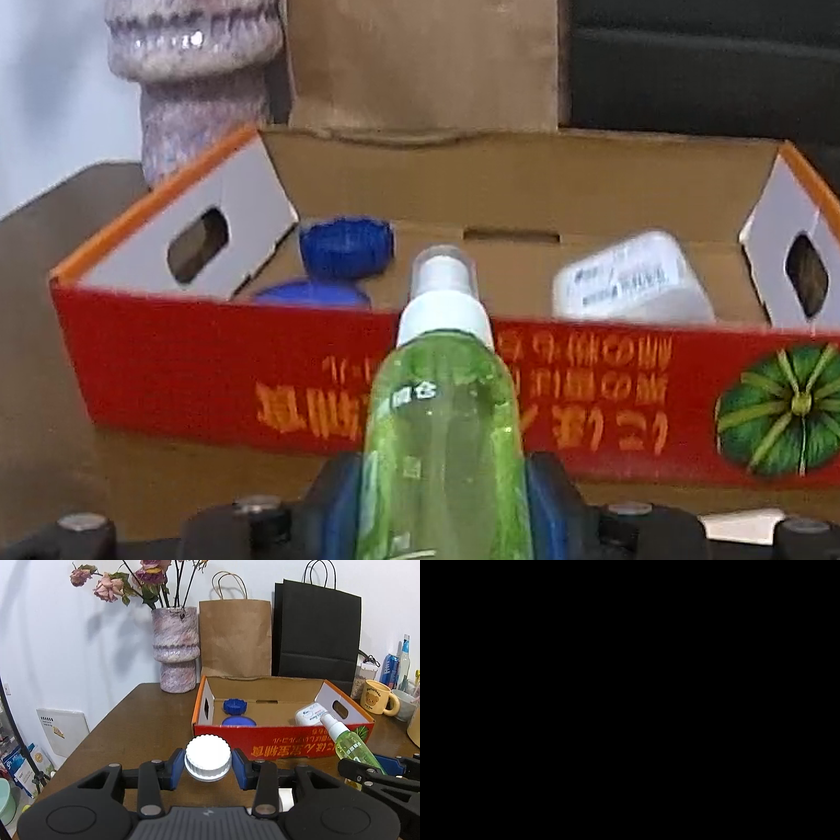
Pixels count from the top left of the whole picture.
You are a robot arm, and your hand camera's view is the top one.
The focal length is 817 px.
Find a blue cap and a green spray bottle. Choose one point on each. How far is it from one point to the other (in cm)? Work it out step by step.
Blue cap: pixel (346, 245), depth: about 45.1 cm
Green spray bottle: pixel (444, 495), depth: about 12.4 cm
Gap across the image: about 7.6 cm
Depth gap = 45.1 - 12.4 = 32.7 cm
Straight-line distance = sqrt(gap across the image^2 + depth gap^2) = sqrt(7.6^2 + 32.7^2) = 33.6 cm
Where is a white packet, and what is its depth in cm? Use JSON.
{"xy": [635, 293], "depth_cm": 32.1}
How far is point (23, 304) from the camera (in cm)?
44.7
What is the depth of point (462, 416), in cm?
13.9
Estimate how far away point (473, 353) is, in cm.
15.5
